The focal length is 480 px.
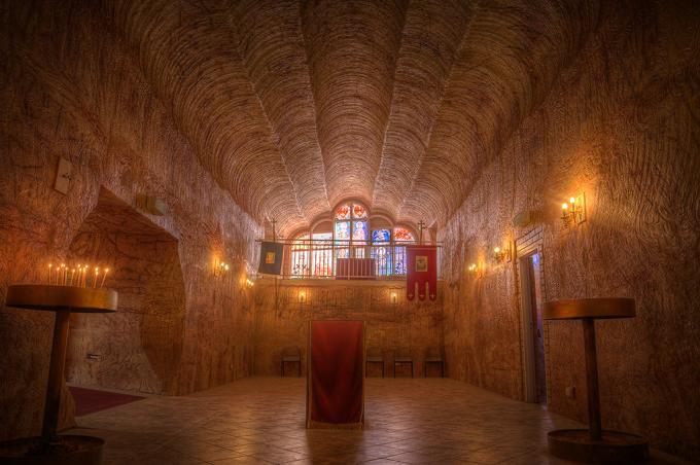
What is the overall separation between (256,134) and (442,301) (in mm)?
7641

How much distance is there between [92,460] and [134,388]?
5395 mm

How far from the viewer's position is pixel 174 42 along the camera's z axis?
23.8 ft

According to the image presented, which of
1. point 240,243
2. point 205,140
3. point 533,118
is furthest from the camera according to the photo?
point 240,243

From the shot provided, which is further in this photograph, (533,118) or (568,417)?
(533,118)

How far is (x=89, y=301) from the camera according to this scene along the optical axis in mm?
3664

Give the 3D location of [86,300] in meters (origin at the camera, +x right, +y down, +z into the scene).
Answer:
(-1.98, 0.52, 3.66)

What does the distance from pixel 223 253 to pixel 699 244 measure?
926cm

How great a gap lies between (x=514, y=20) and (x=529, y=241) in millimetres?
3445

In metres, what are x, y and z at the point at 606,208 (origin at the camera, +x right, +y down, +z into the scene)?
(2.93, -0.28, 5.54)

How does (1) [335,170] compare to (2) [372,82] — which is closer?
(2) [372,82]

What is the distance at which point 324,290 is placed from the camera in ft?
48.6

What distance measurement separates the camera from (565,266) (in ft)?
21.7

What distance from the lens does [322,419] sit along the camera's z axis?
18.3ft

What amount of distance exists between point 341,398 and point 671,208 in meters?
3.90

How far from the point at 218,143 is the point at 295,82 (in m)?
2.07

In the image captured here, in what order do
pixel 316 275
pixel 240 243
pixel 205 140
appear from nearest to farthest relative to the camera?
pixel 205 140 → pixel 240 243 → pixel 316 275

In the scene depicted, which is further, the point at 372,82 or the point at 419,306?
the point at 419,306

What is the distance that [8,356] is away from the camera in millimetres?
4301

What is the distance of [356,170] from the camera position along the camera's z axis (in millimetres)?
16984

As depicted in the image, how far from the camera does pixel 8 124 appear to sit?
13.8ft

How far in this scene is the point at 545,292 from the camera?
24.0ft

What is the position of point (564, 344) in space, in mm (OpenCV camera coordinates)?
(2936, 1528, 6629)
